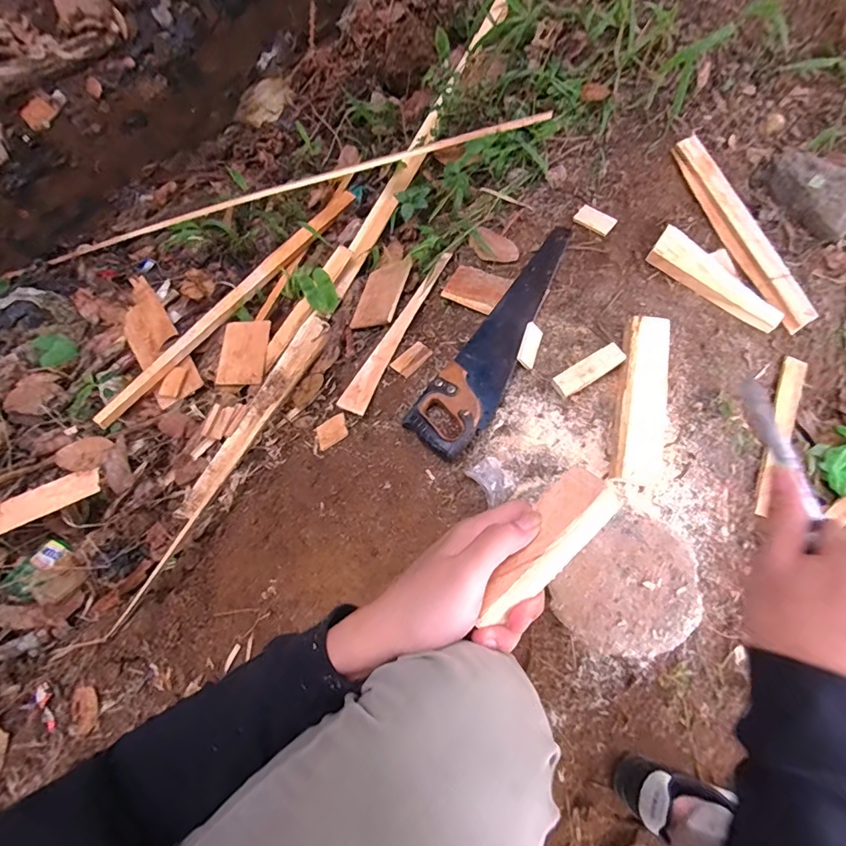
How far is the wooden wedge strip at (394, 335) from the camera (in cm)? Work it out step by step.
Opposite edges: (452, 254), (347, 412)
Real span ≈ 36.9 cm
Span in pixels = √((452 - 347)² + (412 - 254)²) = 190 px
Focal length ≈ 460 px
Depth = focal length · real span / span in pixels = 460 · 36.9 / 190 = 89.3 cm
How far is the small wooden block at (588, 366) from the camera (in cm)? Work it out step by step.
Opposite edges: (556, 390), (622, 350)
Real span ≈ 12.6 cm
Span in pixels = √((622 - 556)² + (390 - 350)²) = 77 px
Depth = focal length · real span / span in pixels = 460 · 12.6 / 77 = 75.3 cm
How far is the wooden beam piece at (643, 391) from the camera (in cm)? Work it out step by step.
Opposite edges: (654, 317), (634, 485)
Real span ≈ 27.0 cm
Span in pixels = √((654 - 634)² + (485 - 317)²) = 169 px
Depth = focal length · real span / span in pixels = 460 · 27.0 / 169 = 73.5 cm
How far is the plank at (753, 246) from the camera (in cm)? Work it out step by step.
Opposite edges: (678, 142), (804, 327)
Real span ≈ 40.3 cm
Span in pixels = √((804 - 678)² + (327 - 142)²) = 224 px
Depth = focal length · real span / span in pixels = 460 · 40.3 / 224 = 82.8 cm
